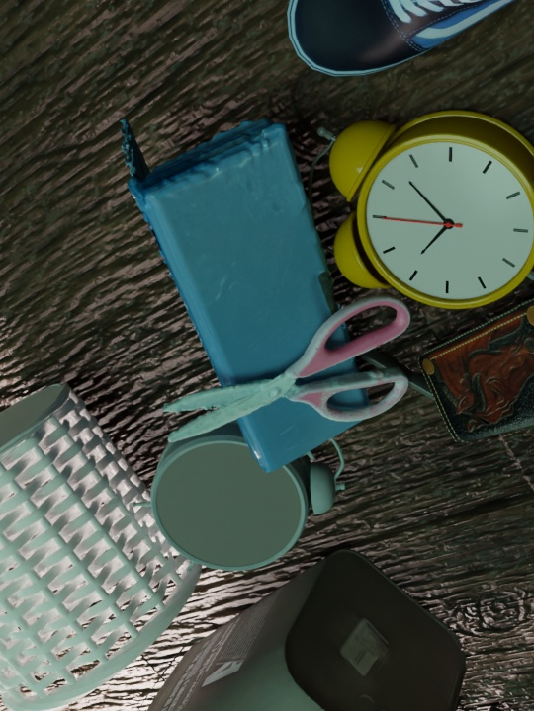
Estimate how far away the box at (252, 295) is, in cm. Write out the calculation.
Opposite edges: (203, 143), (299, 456)
Physical size ≈ 21.2 cm
Size in the image = √((299 - 203)² + (456 - 143)²) = 327 px
Focal length ≈ 910 px
Distance = focal length × physical size / size in the image = 910 × 21.2 / 327 = 59.0 cm
